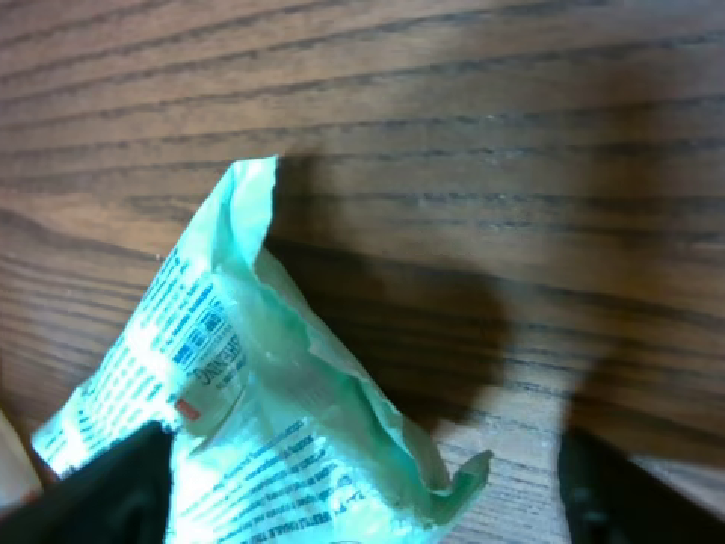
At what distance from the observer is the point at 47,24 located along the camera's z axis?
0.117 meters

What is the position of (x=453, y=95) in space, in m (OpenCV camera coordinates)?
(0.016, -0.032, 0.087)

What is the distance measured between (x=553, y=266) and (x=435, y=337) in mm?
28

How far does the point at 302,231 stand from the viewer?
108 mm

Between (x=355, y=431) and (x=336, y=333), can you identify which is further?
(x=336, y=333)

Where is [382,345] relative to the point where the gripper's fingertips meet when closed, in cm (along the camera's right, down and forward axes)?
(0.2, -1.8, 1.4)

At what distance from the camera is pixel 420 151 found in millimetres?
92

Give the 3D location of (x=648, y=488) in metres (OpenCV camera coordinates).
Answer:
(0.040, 0.030, 0.067)

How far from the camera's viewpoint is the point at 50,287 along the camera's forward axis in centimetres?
14.7

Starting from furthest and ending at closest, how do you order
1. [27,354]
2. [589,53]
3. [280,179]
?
1. [27,354]
2. [280,179]
3. [589,53]

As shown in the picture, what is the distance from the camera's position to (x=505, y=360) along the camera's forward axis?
99 mm

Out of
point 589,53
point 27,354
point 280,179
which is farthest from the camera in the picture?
point 27,354

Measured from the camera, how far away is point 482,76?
84mm

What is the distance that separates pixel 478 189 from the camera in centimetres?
9.0

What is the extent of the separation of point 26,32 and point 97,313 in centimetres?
7.4

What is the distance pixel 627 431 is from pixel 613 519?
26mm

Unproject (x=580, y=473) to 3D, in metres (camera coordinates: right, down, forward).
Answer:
(0.037, 0.035, 0.082)

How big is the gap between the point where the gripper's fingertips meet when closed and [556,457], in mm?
39

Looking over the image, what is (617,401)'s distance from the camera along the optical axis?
9.2 centimetres

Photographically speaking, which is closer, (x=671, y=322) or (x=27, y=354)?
(x=671, y=322)

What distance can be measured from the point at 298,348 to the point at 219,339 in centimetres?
1.5

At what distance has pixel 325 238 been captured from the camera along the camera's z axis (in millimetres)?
106

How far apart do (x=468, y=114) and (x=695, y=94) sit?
0.035 meters

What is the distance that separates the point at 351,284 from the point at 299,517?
0.048 meters

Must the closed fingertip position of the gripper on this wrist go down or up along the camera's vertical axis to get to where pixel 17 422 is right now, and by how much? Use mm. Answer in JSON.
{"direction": "down", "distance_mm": 19}

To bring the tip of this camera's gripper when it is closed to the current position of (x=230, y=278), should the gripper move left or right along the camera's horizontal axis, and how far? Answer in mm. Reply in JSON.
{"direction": "left", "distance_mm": 27}

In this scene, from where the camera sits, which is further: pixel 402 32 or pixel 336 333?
pixel 336 333
